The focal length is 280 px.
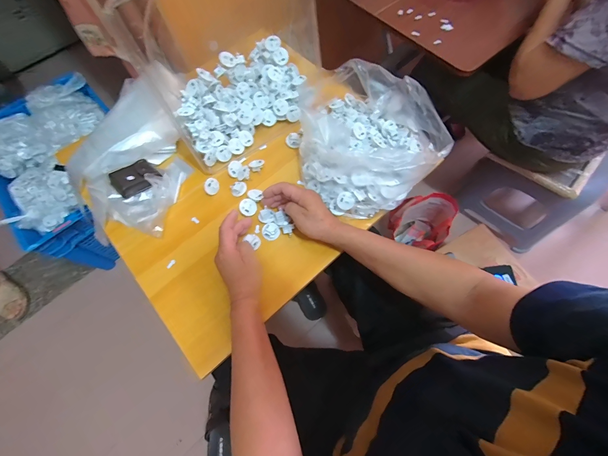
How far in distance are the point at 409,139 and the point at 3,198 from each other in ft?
3.655

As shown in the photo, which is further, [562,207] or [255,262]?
[562,207]

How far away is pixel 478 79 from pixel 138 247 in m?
0.961

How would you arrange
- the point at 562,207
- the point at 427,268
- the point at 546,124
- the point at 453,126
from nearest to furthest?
the point at 427,268 → the point at 546,124 → the point at 562,207 → the point at 453,126

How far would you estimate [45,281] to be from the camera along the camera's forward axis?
3.402 feet

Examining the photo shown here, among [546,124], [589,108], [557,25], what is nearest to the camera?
[557,25]

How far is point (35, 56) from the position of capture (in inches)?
55.56

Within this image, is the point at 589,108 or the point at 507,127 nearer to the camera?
the point at 589,108

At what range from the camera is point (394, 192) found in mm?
511

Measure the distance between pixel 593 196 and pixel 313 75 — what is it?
2.605 feet

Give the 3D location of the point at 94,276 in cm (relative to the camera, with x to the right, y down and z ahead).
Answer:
(-80.4, 18.6, 107.9)

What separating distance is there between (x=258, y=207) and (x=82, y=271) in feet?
3.012

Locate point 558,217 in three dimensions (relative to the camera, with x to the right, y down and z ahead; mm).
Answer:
(724, -30, 802)

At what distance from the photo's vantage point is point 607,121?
1.840 feet

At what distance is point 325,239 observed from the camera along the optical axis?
0.478 meters

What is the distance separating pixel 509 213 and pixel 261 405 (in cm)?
94.5

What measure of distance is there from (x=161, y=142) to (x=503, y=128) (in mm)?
812

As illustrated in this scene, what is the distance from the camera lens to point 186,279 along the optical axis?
1.685 ft

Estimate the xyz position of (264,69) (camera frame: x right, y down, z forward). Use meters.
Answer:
(-0.084, -0.334, 0.595)

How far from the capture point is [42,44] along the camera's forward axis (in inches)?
54.97

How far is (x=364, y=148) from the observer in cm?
53.3

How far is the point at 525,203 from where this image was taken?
2.755 feet

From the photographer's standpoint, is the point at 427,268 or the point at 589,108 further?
the point at 589,108
